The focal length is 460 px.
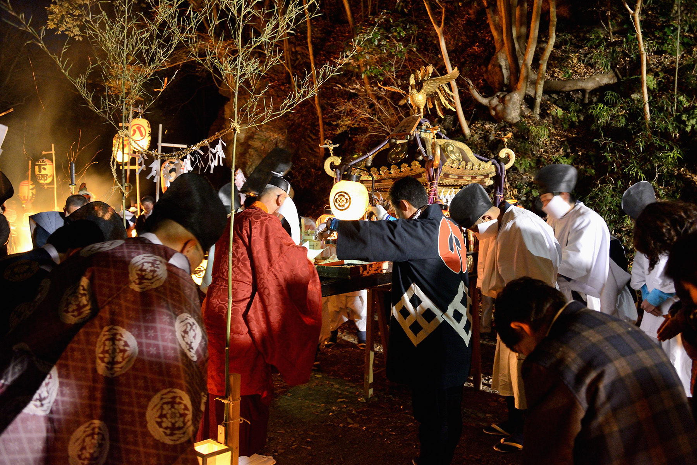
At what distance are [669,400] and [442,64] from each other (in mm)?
11379

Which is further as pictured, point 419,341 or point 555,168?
point 555,168

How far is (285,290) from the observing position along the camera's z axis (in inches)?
127

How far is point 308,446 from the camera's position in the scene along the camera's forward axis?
3.95 meters

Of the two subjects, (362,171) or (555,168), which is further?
(362,171)

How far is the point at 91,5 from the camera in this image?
12398 mm

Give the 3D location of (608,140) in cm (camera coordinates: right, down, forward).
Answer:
(540, -190, 963)

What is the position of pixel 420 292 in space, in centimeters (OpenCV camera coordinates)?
(49, 41, 318)

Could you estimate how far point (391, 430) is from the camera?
13.9ft

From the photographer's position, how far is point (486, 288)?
4230 millimetres

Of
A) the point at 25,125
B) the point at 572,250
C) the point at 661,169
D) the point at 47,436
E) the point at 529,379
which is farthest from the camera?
the point at 25,125

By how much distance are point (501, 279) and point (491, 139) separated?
751 cm

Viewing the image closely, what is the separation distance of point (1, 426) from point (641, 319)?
17.0 feet

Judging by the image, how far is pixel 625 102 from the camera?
990cm

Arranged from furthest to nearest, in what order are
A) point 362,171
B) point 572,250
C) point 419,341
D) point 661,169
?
point 661,169
point 362,171
point 572,250
point 419,341

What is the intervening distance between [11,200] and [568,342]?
17344 mm

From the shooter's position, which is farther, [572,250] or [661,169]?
[661,169]

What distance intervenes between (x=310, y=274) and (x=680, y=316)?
2170 millimetres

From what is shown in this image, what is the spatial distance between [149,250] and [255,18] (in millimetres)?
13714

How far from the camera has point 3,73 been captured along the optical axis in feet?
55.6

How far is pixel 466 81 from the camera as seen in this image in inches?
431

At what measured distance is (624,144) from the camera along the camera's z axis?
9586mm

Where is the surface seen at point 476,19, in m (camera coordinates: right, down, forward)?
(3.32, -5.51, 12.05)
